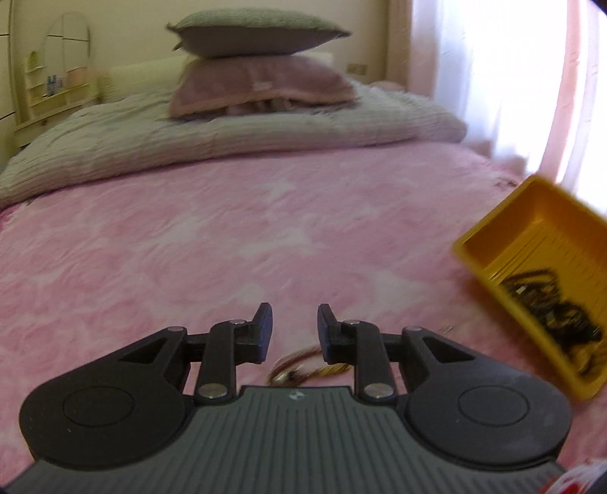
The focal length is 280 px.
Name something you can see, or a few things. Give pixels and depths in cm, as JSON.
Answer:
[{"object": "tray", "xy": [531, 236], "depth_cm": 31.9}, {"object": "folded grey duvet", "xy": [228, 129], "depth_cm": 57.5}]

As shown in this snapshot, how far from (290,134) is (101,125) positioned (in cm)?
50.7

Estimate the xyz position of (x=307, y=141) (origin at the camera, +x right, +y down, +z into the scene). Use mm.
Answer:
(24, -233, 642)

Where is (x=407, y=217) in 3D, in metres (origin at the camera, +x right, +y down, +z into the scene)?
(0.185, -0.039, 0.447)

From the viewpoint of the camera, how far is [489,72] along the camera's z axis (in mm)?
1033

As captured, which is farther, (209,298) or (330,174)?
(330,174)

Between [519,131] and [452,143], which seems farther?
[519,131]

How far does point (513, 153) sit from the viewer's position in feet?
3.46

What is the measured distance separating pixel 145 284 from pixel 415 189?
0.51 m

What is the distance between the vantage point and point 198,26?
0.45m

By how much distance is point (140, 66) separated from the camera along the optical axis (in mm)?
1249

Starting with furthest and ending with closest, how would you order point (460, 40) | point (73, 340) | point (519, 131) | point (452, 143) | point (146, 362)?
point (460, 40)
point (519, 131)
point (452, 143)
point (73, 340)
point (146, 362)

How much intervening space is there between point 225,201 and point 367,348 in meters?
0.42

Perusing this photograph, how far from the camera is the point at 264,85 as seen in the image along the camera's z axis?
594 mm

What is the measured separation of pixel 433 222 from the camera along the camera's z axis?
0.44 meters

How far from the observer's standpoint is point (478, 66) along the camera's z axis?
108.0 cm

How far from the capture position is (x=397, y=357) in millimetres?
90

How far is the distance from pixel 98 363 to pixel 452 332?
30.6 centimetres
